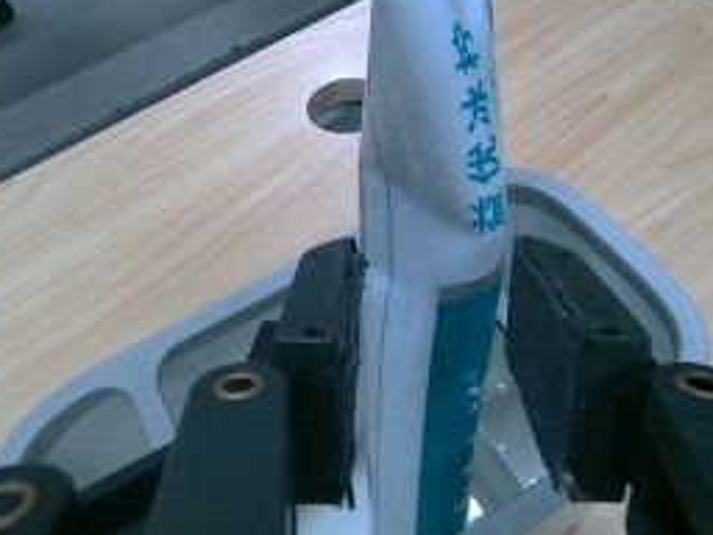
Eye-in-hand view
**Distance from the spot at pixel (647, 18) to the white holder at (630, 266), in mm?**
About 310 mm.

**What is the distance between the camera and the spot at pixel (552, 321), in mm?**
About 83 mm.

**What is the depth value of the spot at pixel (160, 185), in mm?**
About 329 mm.

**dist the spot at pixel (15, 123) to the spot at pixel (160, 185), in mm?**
About 1198 mm.

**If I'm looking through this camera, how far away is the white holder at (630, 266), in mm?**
About 142 mm.

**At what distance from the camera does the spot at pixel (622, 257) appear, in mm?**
About 143 mm.

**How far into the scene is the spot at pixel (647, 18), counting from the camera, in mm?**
About 378 mm.

